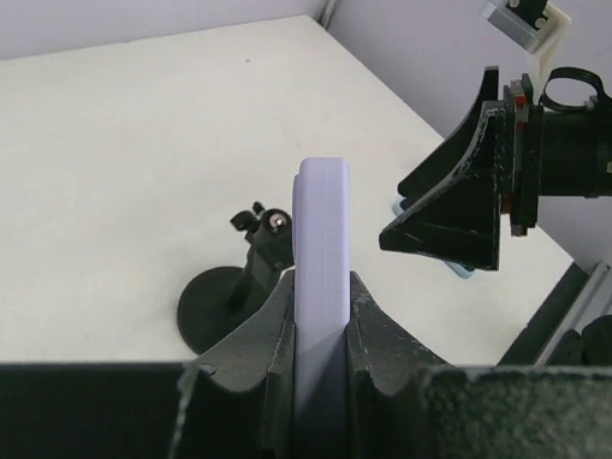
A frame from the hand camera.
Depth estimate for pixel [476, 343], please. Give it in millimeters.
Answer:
600
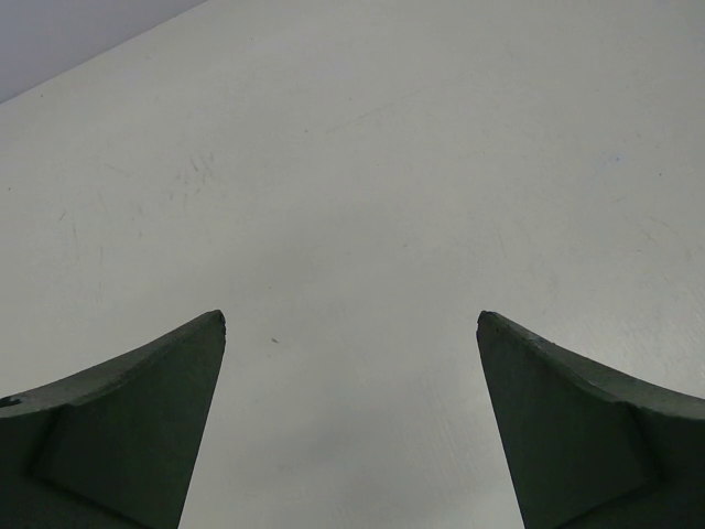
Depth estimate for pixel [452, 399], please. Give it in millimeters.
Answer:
315
